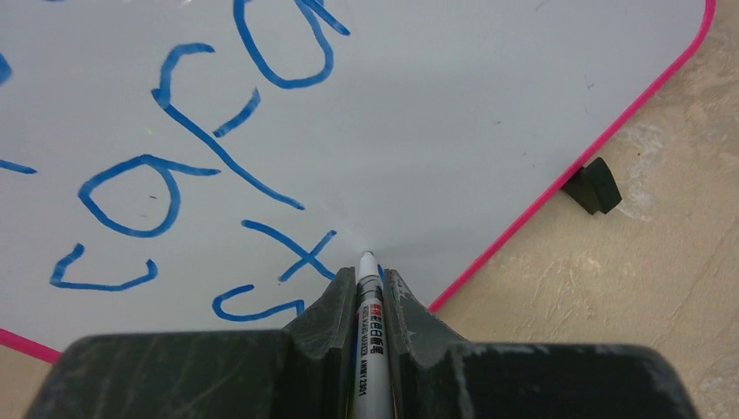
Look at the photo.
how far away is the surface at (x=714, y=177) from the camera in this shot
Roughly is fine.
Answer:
Approximately 22 centimeters
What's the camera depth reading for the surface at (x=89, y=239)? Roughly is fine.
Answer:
Approximately 14 centimeters
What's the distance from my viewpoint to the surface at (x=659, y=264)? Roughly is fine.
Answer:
Approximately 22 centimeters
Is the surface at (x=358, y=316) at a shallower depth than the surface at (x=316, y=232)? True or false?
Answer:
True
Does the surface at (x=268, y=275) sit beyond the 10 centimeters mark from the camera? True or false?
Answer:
True
